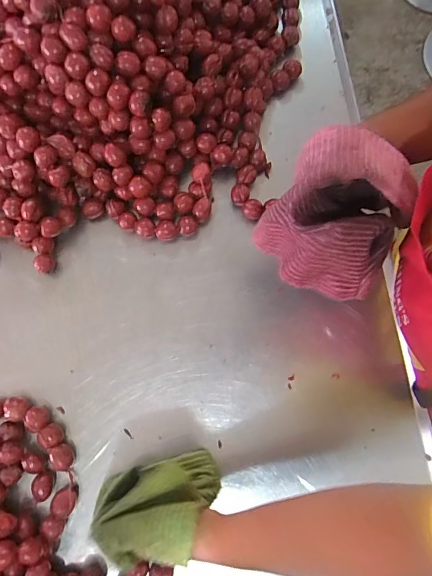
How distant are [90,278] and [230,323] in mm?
258

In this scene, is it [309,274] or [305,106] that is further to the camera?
[305,106]

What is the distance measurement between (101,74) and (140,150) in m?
0.124

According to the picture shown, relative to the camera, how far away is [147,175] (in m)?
0.696

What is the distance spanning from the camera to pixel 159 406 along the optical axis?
680mm

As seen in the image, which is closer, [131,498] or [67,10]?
[131,498]

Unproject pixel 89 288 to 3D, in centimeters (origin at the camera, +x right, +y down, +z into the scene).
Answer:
(-22.0, 0.1, 71.3)

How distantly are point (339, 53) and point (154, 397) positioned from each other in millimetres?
755

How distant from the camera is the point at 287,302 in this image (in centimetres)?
71.3

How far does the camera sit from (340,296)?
49.5 centimetres

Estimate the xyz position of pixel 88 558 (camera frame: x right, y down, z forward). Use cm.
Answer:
(-20.0, 42.5, 64.1)

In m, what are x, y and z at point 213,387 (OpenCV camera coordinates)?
(-0.005, 0.167, 0.681)

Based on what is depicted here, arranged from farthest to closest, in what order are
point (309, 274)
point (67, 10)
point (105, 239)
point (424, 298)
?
point (105, 239), point (67, 10), point (309, 274), point (424, 298)

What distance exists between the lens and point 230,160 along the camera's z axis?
2.344 feet

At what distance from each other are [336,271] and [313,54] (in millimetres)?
555

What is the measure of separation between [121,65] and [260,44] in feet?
0.932

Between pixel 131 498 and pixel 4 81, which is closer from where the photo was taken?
pixel 131 498

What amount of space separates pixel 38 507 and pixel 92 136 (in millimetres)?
610

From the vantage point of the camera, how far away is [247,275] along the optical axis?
2.348ft

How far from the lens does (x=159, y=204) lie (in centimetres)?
70.4

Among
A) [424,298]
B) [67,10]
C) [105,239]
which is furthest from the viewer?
[105,239]

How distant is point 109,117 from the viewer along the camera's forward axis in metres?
0.647

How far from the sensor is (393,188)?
0.438 metres
